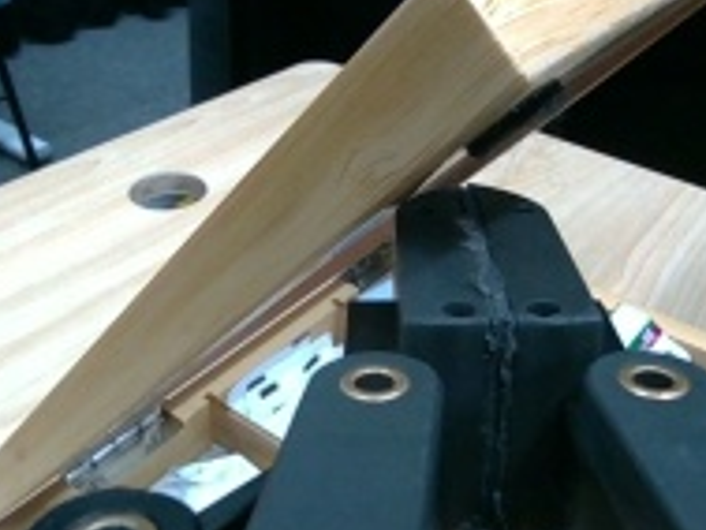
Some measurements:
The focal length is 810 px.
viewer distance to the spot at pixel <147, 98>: 245 centimeters.
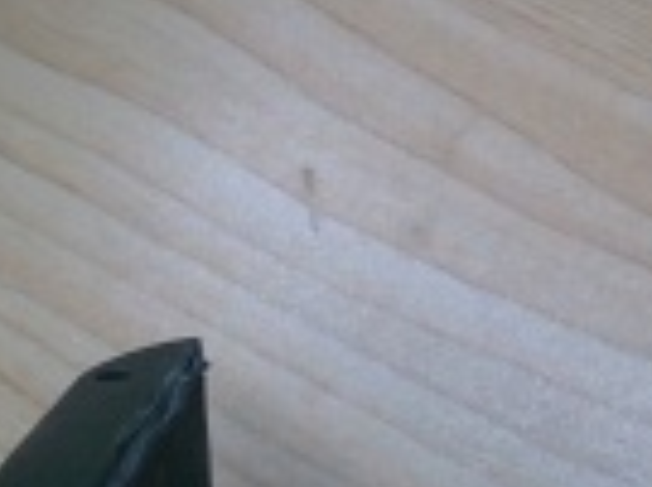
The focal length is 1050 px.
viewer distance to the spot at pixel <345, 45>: 15 centimeters.
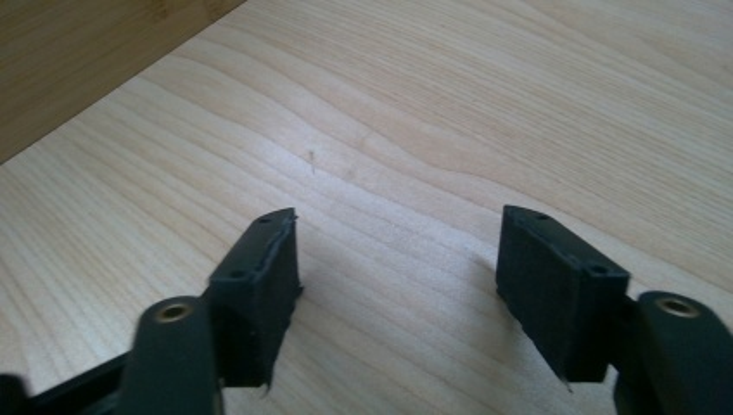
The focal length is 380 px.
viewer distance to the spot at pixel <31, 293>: 11 centimeters.
